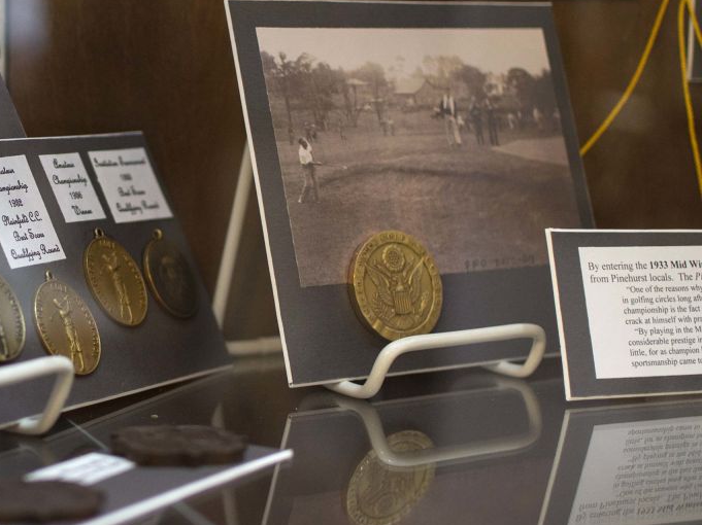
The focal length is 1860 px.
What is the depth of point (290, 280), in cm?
88.4
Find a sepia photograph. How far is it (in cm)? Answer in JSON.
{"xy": [416, 143], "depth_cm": 94.1}
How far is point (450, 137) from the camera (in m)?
0.952
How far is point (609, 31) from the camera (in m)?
1.070
